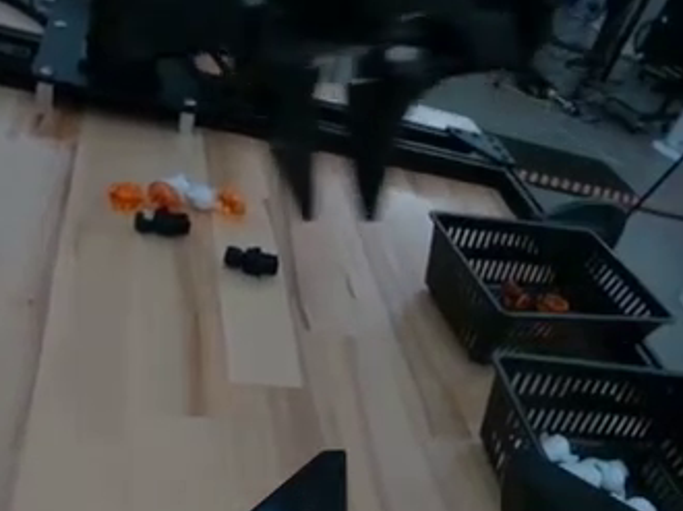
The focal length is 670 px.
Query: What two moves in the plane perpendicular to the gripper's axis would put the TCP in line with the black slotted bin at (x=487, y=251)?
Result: 8.4 centimeters right, 4.6 centimeters down.
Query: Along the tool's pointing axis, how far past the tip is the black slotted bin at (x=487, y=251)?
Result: 40.1 centimeters.
